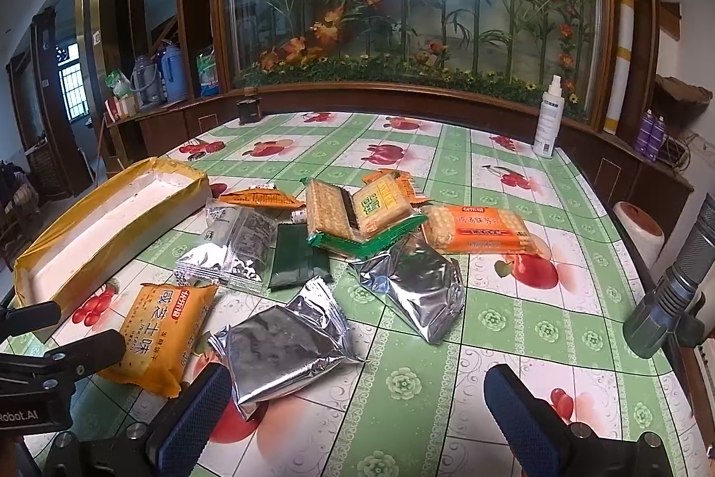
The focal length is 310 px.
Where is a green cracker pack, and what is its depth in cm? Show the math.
Pixel: (363, 219)
Edge pixels: (307, 219), (424, 215)
Apparent span = sqrt((424 - 307)^2 + (219 - 215)^2) = 117 px
Actual span ≈ 9.7 cm
Distance = focal length * actual span / apparent span = 310 * 9.7 / 117 = 25.7 cm
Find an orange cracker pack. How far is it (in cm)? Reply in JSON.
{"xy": [477, 229], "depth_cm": 26.3}
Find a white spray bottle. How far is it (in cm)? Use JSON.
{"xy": [549, 120], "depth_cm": 43.2}
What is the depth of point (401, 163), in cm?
42.0
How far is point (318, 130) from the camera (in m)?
0.551
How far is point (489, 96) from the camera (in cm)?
101.7
